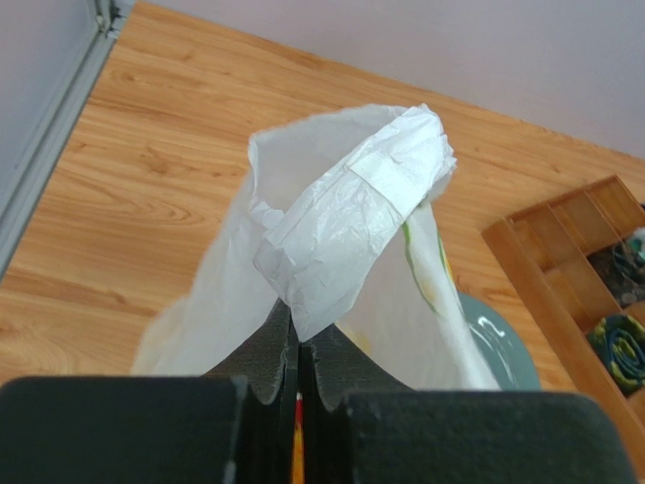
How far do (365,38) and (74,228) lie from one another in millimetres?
484

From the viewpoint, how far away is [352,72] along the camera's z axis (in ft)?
2.270

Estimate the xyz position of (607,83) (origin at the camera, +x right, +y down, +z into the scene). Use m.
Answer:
(0.438, -0.244, 0.687)

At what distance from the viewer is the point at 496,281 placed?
59.8cm

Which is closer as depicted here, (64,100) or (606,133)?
(64,100)

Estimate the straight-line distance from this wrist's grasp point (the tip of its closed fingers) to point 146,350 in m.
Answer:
0.335

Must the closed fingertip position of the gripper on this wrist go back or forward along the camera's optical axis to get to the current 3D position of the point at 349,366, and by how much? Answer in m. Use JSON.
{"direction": "back", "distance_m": 0.063}

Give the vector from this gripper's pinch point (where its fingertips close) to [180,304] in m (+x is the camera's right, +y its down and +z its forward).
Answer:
(-0.141, 0.045, 0.300)

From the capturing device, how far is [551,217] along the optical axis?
0.626 meters

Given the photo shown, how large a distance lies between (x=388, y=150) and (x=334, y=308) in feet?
0.140

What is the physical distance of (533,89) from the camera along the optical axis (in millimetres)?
709

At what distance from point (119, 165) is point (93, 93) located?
11.3cm

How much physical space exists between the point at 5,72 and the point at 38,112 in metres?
0.093

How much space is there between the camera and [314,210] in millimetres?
103

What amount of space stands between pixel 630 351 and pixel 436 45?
48.8 cm

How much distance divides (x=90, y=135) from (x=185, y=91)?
140 millimetres

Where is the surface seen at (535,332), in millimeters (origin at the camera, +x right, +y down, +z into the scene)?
(278, 119, 580)

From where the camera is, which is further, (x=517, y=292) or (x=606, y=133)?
(x=606, y=133)

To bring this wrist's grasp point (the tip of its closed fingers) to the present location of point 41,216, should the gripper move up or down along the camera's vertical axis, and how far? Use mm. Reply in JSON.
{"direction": "up", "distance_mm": 47}

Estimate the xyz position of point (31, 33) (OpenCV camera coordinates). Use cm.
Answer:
(-33.2, -23.9, 48.1)

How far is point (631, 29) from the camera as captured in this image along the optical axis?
23.95 inches

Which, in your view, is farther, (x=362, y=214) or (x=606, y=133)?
(x=606, y=133)

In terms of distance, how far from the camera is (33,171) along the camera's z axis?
1.624ft

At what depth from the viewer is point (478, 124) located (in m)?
0.726

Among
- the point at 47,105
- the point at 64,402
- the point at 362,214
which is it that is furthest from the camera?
the point at 47,105

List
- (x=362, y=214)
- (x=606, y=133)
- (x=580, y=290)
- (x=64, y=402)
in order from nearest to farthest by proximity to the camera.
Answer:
(x=64, y=402)
(x=362, y=214)
(x=580, y=290)
(x=606, y=133)

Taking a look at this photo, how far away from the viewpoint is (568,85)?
696mm
